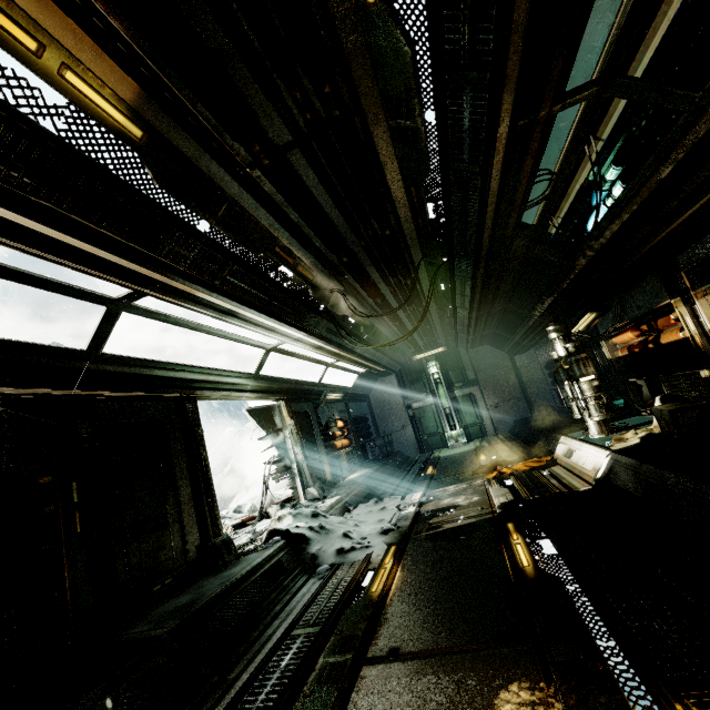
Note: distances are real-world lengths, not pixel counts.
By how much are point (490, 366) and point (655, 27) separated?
14.1 metres

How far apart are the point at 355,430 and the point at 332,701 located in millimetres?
12313

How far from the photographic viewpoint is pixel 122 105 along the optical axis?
273cm

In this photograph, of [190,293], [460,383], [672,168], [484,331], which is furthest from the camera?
[460,383]

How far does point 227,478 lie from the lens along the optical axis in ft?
70.1

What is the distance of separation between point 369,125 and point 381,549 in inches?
223

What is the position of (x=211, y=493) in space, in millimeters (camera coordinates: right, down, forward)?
(-2322, 2233, 5738)

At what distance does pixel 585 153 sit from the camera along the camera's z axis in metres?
4.87

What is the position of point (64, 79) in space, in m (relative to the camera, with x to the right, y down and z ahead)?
(-1.96, -1.86, 2.40)

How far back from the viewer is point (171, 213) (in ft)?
11.6

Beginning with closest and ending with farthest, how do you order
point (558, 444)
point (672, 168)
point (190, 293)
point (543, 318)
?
point (672, 168) → point (190, 293) → point (558, 444) → point (543, 318)

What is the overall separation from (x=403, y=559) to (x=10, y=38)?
6114 millimetres

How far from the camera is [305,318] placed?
23.1ft

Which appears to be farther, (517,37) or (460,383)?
(460,383)

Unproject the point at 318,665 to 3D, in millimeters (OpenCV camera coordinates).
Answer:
(-308, 2649, 3033)

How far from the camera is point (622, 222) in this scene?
4.48m

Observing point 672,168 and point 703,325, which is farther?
point 703,325

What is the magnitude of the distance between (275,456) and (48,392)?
591 centimetres

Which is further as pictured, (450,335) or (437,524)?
(450,335)

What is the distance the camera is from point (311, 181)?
4.47m

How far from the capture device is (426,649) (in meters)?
2.91

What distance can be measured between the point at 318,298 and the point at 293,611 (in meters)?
4.98

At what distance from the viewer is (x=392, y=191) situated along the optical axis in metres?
4.69
